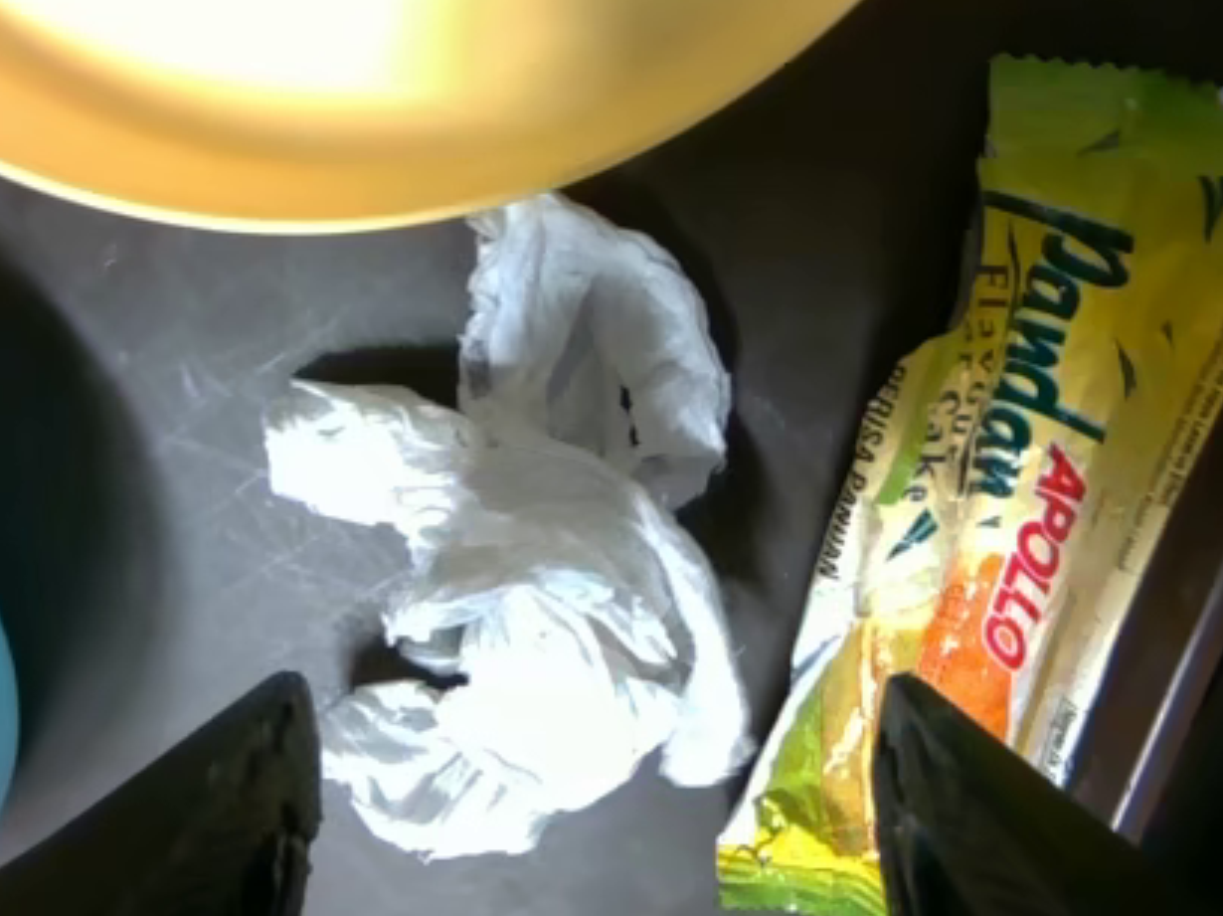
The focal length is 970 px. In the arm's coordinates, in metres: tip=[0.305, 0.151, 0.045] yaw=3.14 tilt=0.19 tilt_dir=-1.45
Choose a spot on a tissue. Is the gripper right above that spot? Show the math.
Tissue: pixel (535, 604)
Going straight down, the gripper lands at: (591, 612)
Gap right in the picture ≈ -0.007 m
Gap up in the picture ≈ 0.001 m
Picture right, in the arm's axes = (cos(yaw), sin(yaw)) = (cos(3.14), sin(3.14)) = (-1.000, 0.002)
Picture up, in the arm's axes = (-sin(yaw), cos(yaw)) = (-0.002, -1.000)
Move = gap right × picture right + gap up × picture up = -0.007 × (-1.000, 0.002) + 0.001 × (-0.002, -1.000) = (0.007, -0.001) m
New position = tip + move = (0.305, 0.151) + (0.007, -0.001) = (0.312, 0.150) m
Length of the move = √(0.007² + (-0.001)²) = 0.007 m
Lined up (within 0.02 m)? 0.007 < 0.02, so yes
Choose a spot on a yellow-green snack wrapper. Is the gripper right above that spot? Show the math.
Yellow-green snack wrapper: pixel (1039, 469)
Going straight down, the gripper lands at: (591, 612)
Gap right in the picture ≈ 0.059 m
Gap up in the picture ≈ 0.018 m
Picture right, in the arm's axes = (cos(yaw), sin(yaw)) = (cos(3.14), sin(3.14)) = (-1.000, 0.002)
Picture up, in the arm's axes = (-sin(yaw), cos(yaw)) = (-0.002, -1.000)
Move = gap right × picture right + gap up × picture up = 0.059 × (-1.000, 0.002) + 0.018 × (-0.002, -1.000) = (-0.059, -0.018) m
New position = tip + move = (0.305, 0.151) + (-0.059, -0.018) = (0.246, 0.133) m
Length of the move = √((-0.059)² + (-0.018)²) = 0.062 m
Lined up (within 0.02 m)? 0.062 ≥ 0.02, so no
